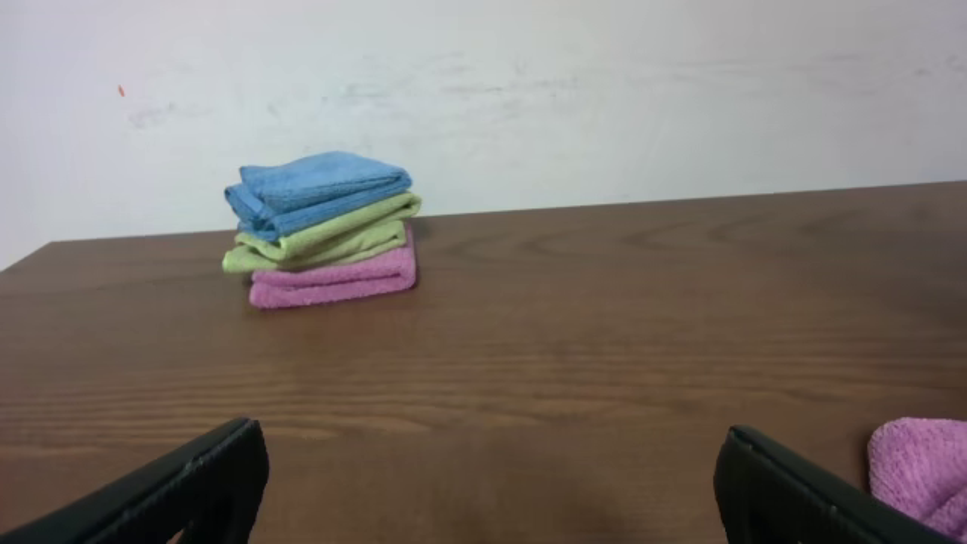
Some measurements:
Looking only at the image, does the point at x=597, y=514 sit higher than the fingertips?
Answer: no
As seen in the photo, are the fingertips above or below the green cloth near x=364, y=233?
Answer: below
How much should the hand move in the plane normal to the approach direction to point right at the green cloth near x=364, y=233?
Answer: 121mm left, 106mm down
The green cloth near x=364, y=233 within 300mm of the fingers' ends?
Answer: no
